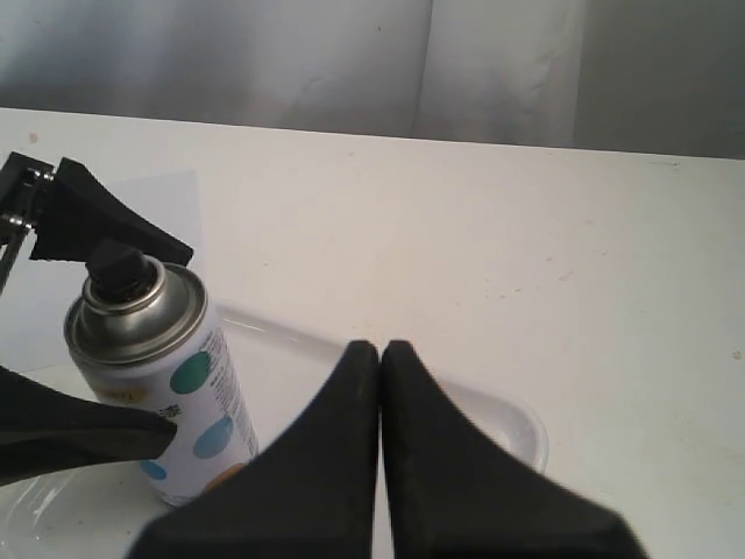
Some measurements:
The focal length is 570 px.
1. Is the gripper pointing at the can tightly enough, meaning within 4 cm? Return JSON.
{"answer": false}
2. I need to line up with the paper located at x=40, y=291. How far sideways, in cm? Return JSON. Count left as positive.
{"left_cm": 24.7}
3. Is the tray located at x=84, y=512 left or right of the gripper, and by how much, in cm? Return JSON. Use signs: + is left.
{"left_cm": 15.5}
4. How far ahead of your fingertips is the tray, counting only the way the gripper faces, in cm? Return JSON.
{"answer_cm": 14.6}
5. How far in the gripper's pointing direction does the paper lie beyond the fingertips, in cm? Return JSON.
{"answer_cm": 30.1}
